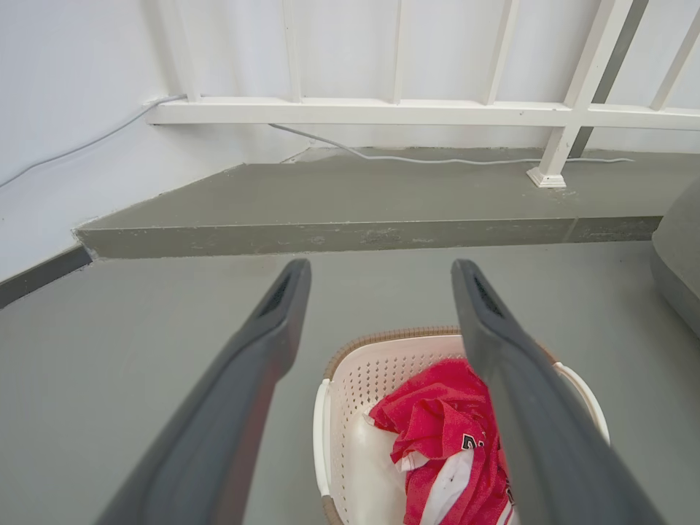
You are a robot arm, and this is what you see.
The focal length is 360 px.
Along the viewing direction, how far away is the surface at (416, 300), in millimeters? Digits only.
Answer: 664
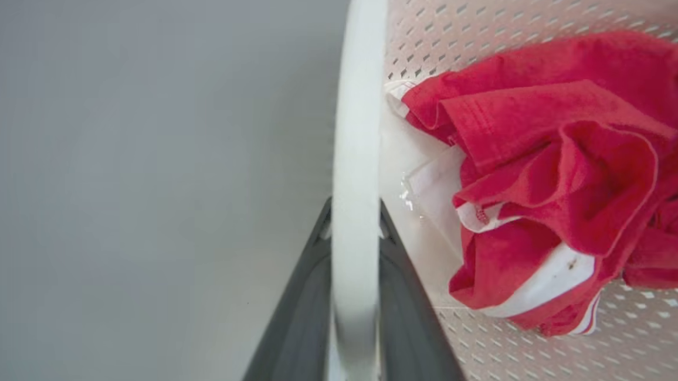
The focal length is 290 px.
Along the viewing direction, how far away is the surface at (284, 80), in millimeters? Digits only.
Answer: 207
